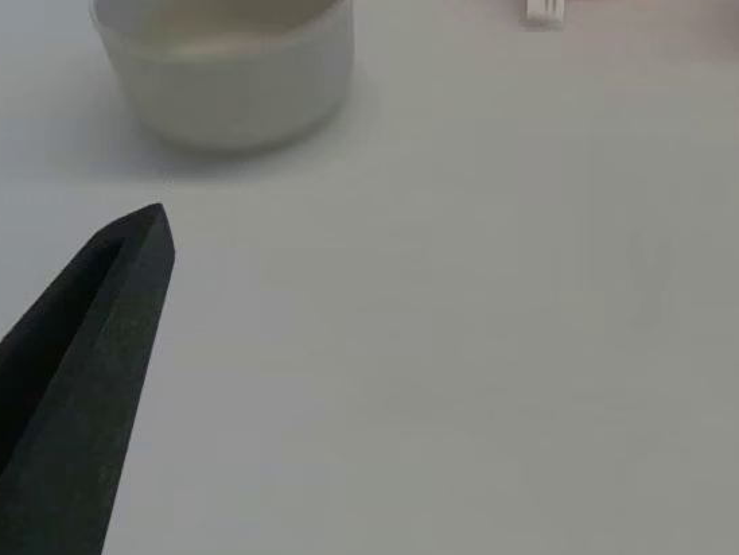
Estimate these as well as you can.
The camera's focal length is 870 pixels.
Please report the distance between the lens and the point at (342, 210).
approx. 13.9 in
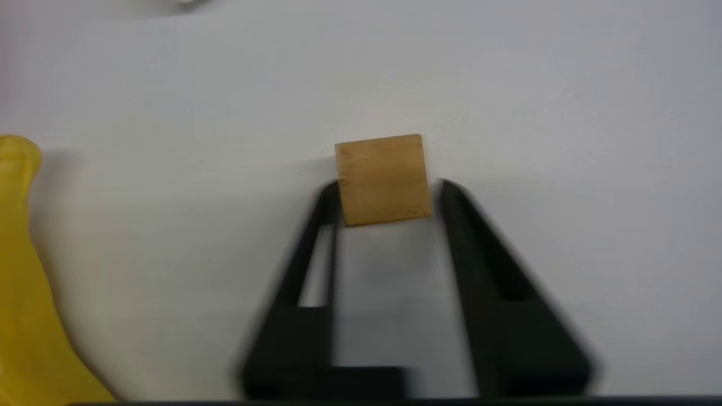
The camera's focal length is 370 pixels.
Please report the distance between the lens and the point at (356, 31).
approx. 5.7 in
